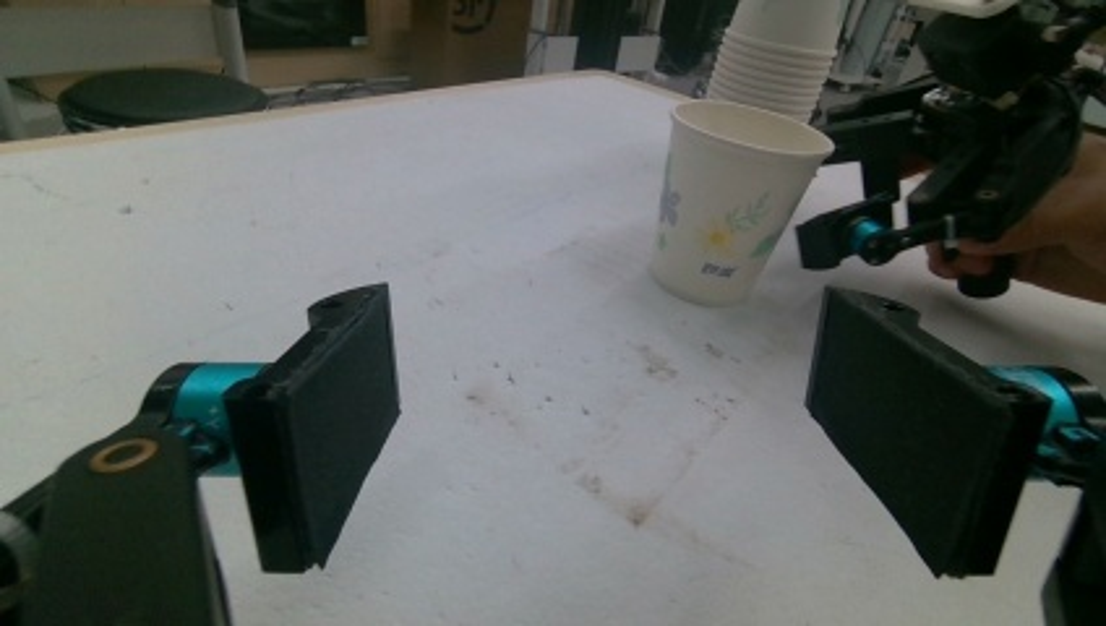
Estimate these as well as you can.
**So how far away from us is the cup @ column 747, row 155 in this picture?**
0.225 m.

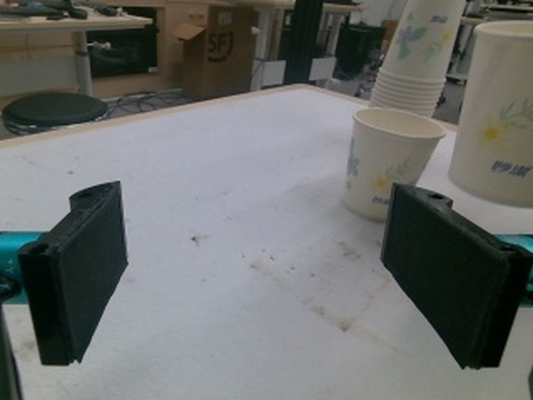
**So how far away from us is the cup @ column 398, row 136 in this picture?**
0.267 m.

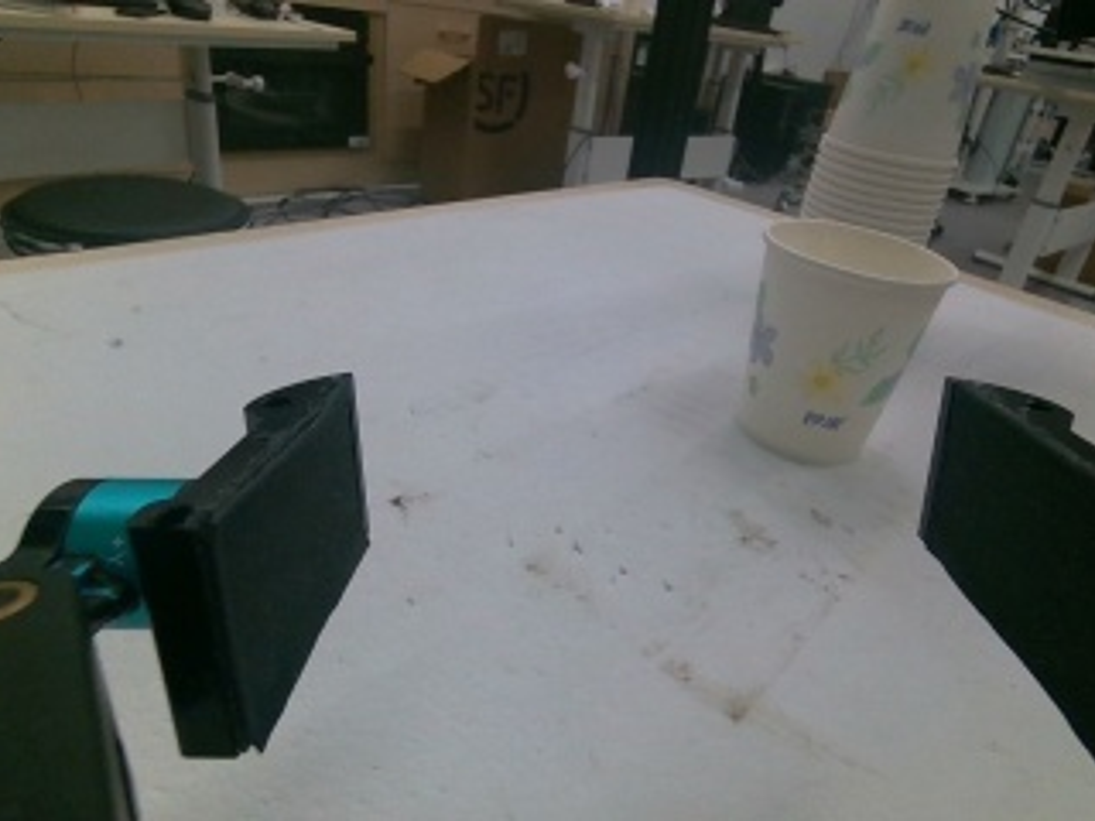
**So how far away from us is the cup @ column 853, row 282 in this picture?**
0.250 m.

